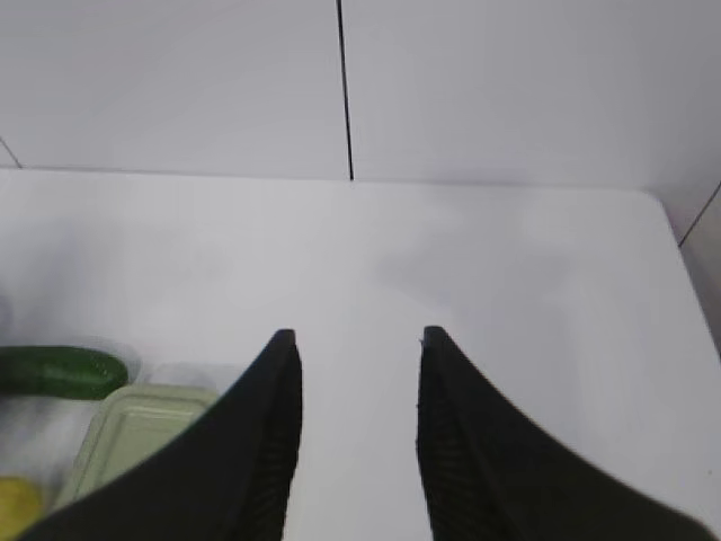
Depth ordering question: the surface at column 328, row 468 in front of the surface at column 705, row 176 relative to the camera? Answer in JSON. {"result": true}
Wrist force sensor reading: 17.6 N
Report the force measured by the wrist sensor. 17.6 N
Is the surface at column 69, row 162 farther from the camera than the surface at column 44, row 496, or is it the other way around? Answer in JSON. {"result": "surface at column 69, row 162"}
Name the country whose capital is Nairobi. Nairobi is the capital of Kenya.
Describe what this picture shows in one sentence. Two black gripper fingers reach over a white table with a dark green cucumber-like item, a pale green tray-like object and a partly visible yellow item at the left.
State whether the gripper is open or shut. Open, with fingers apart
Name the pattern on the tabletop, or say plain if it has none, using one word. Plain
